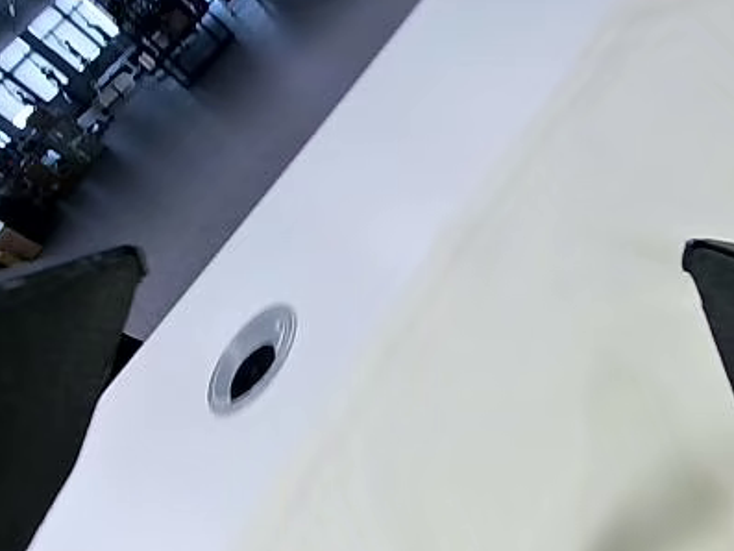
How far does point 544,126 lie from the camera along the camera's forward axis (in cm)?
26.5

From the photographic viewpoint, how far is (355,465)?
8.79 inches

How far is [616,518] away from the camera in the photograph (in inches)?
5.58

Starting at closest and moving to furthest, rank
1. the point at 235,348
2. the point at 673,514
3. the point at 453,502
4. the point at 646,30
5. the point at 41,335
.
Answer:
the point at 41,335 → the point at 673,514 → the point at 453,502 → the point at 646,30 → the point at 235,348

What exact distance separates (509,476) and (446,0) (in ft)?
1.336

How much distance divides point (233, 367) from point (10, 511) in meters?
0.262

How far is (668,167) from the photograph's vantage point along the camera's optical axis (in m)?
0.195

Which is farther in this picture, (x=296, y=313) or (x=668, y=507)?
(x=296, y=313)

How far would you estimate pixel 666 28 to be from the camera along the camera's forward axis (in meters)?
0.239

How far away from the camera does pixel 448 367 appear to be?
218 millimetres

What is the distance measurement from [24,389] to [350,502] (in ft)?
0.518

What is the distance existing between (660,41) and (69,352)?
0.259 m

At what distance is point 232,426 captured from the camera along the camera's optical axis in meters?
0.299

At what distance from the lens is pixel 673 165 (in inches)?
7.59

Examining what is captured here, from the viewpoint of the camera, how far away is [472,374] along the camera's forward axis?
0.679 feet

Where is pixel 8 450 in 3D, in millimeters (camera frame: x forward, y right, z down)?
(74, -41, 20)

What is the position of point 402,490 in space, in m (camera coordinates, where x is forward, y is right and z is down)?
(0.200, 0.013, 0.075)

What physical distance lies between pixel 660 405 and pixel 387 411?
10.9cm

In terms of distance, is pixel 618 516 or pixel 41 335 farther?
pixel 618 516

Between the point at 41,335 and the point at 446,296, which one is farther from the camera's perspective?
the point at 446,296

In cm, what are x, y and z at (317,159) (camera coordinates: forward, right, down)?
(44.1, -3.8, -9.0)

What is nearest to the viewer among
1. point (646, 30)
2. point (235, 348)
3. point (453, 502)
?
point (453, 502)

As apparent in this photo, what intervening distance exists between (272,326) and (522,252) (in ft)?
0.530
